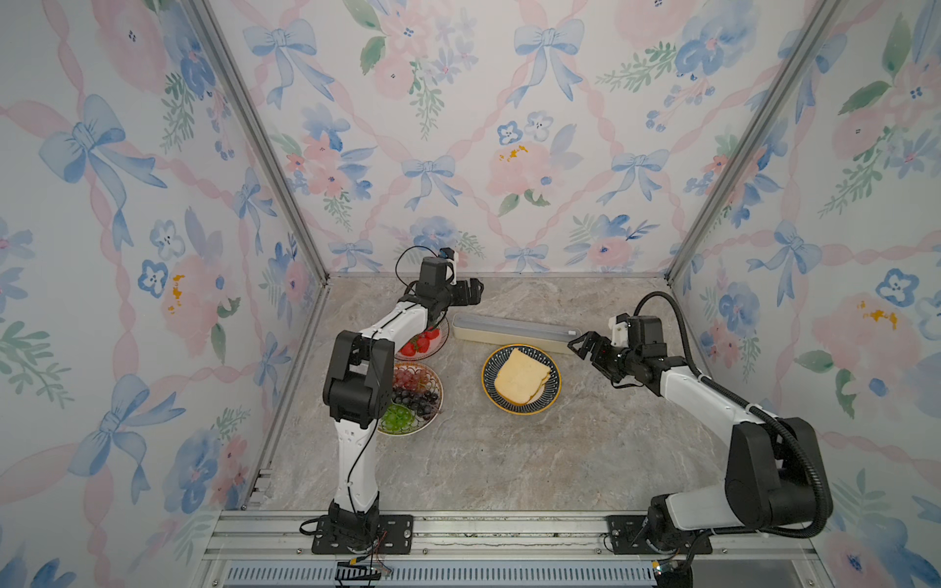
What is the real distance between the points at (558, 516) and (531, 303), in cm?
60.3
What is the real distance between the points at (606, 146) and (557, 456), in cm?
78.2
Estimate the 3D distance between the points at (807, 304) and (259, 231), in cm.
126.4
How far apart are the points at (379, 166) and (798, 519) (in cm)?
105.4
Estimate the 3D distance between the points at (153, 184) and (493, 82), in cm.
68.9
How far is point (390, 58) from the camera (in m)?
0.788
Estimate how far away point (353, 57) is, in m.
0.788
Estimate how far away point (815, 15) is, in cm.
71.5
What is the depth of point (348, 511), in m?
0.647
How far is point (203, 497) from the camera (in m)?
0.736
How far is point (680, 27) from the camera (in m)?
0.749
